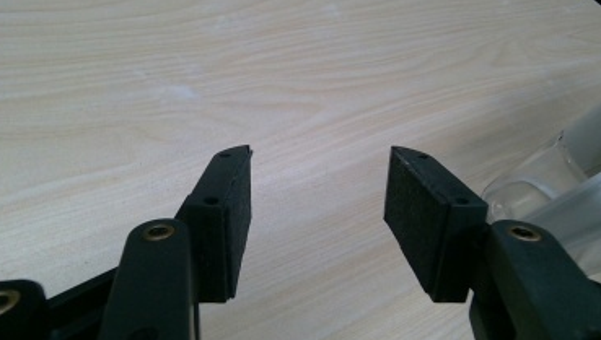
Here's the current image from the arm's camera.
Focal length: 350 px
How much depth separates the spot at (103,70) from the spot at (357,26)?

Just about 95 millimeters.

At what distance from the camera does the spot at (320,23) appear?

The camera is 305 millimeters from the spot at (320,23).

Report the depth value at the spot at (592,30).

442 millimeters from the camera.

